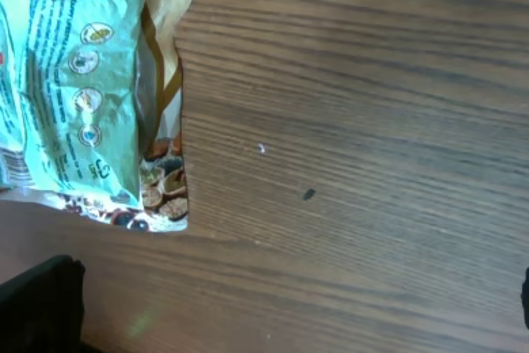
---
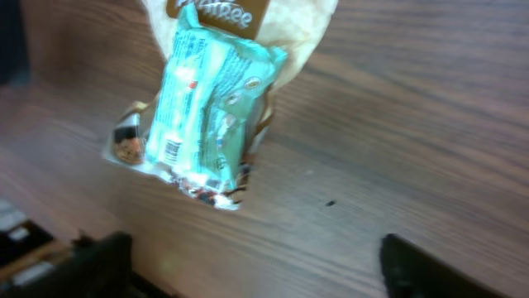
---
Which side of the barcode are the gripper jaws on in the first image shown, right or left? Right
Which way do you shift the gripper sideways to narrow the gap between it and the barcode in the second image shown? Left
